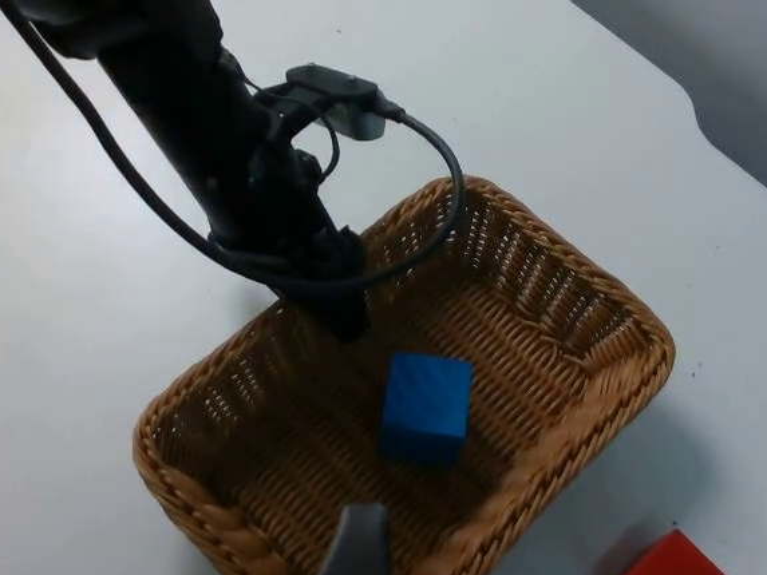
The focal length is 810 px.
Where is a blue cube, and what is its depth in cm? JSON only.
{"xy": [427, 397], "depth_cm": 48.3}
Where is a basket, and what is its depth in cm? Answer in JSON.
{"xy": [254, 448], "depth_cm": 52.2}
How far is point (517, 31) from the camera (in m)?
0.72
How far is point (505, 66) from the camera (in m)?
0.70
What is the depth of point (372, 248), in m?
0.53
